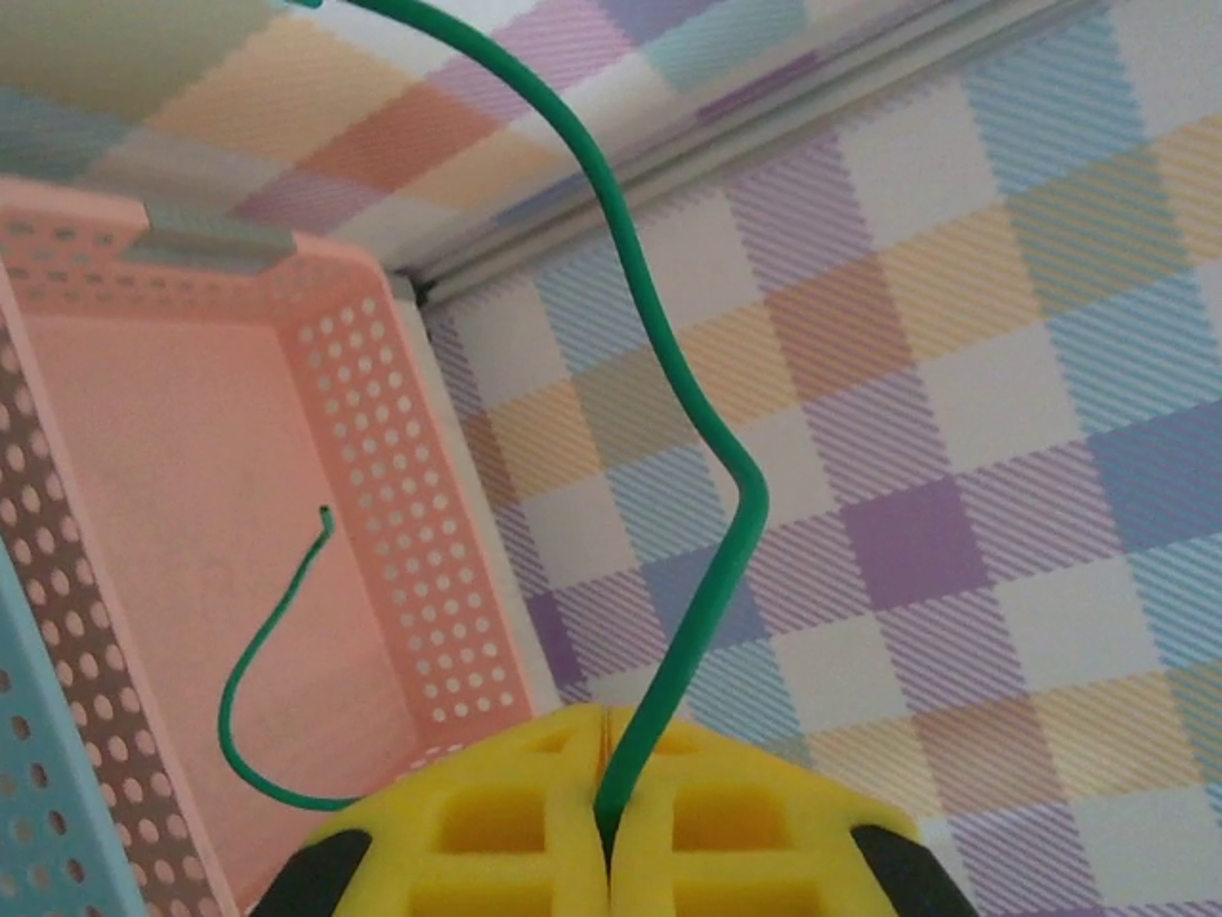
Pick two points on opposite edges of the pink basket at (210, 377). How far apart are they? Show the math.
Real span ~ 30.0 cm
Edges: (114, 199), (347, 793)
Span in pixels = sqrt((347 - 114)**2 + (793 - 199)**2) = 638 px
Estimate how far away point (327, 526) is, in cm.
43.0
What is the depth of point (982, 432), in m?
0.545
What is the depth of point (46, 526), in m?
0.235
